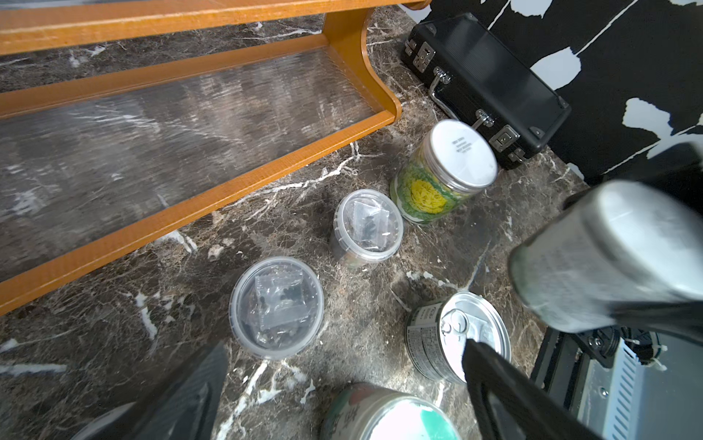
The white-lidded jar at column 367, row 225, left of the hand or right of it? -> right
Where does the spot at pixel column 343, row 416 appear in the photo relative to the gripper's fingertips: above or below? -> below
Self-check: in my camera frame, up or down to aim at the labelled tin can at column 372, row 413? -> down
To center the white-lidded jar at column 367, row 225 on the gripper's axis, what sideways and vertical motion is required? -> 2 centimeters right, 3 centimeters down
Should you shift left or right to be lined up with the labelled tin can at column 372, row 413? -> right
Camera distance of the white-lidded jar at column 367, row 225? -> approximately 24 centimeters
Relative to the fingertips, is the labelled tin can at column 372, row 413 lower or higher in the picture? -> lower
